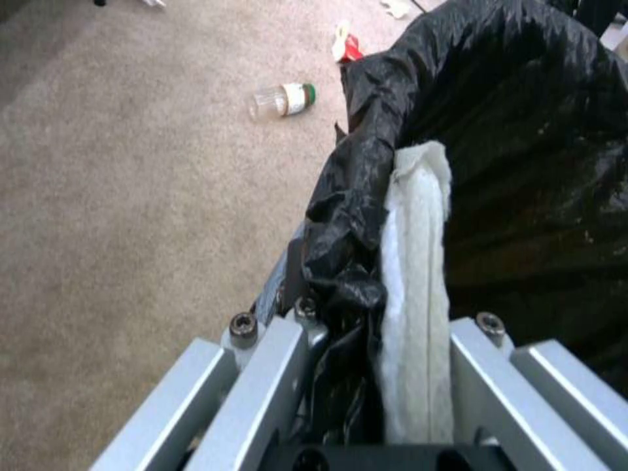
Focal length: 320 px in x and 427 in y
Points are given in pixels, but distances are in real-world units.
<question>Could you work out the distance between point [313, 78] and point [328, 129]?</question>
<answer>16.1 cm</answer>
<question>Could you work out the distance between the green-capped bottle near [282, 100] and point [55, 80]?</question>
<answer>45.8 cm</answer>
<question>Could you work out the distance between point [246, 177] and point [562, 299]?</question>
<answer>54.5 cm</answer>
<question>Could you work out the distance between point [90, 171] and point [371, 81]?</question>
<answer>59.4 cm</answer>
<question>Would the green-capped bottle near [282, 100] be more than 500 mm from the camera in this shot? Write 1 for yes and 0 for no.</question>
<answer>1</answer>
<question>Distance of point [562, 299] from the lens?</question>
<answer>18.2 cm</answer>
